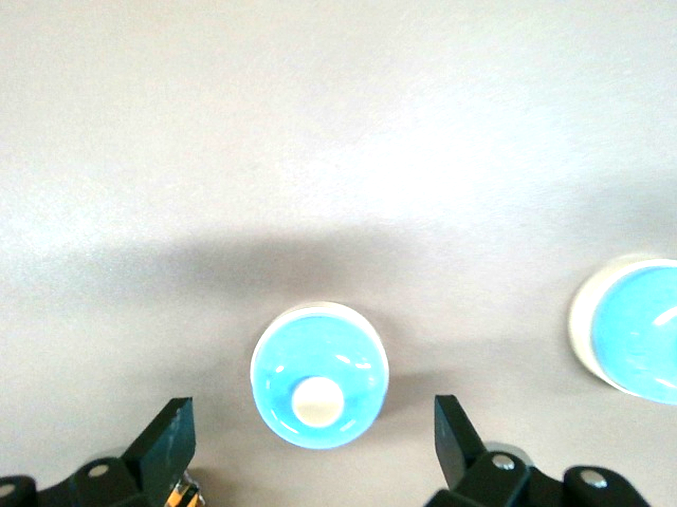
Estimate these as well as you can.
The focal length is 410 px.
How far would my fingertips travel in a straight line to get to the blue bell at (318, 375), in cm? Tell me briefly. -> Something like 1.2 cm.
